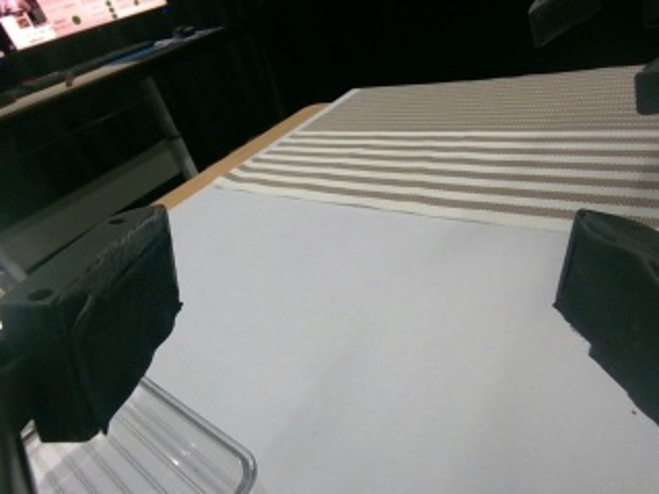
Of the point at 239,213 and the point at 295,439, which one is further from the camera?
the point at 239,213

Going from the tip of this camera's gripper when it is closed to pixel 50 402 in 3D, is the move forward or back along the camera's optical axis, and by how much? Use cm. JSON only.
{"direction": "back", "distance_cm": 4.0}

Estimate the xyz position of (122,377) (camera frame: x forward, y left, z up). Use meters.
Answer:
(0.077, 0.036, -0.023)

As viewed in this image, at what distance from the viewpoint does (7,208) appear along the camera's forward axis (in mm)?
1505

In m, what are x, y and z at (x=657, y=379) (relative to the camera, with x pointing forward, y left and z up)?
(0.071, -0.053, -0.022)

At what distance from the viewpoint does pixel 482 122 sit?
453 mm

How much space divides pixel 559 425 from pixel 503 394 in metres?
0.025

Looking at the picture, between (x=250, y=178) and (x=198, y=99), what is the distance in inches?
79.80

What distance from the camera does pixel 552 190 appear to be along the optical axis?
0.320 meters

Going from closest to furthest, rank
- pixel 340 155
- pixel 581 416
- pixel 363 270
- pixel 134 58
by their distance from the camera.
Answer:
pixel 581 416 → pixel 363 270 → pixel 340 155 → pixel 134 58

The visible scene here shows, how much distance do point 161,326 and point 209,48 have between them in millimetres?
1362

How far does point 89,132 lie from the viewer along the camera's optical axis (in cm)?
187.4

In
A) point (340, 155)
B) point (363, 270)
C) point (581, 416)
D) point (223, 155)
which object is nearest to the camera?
point (581, 416)

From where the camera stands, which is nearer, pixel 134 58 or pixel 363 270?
pixel 363 270

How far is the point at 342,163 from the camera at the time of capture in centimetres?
46.1

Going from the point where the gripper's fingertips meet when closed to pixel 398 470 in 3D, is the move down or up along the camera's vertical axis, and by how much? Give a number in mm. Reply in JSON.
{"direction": "down", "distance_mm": 98}

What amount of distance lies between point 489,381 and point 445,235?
12.7 cm

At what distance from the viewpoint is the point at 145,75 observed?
116.9cm

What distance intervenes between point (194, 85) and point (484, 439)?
94.50 inches

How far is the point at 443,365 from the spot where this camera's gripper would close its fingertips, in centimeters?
14.1

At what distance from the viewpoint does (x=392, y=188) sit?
38.9 cm

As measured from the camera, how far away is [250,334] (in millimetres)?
282

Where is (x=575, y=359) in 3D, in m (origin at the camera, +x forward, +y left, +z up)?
(0.205, -0.114, -0.052)

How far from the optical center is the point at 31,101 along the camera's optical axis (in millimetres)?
1064

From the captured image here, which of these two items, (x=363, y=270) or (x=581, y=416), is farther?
(x=363, y=270)

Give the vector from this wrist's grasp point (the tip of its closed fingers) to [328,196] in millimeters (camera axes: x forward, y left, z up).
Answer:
(302, 7, 42)

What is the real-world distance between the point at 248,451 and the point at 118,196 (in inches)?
67.43
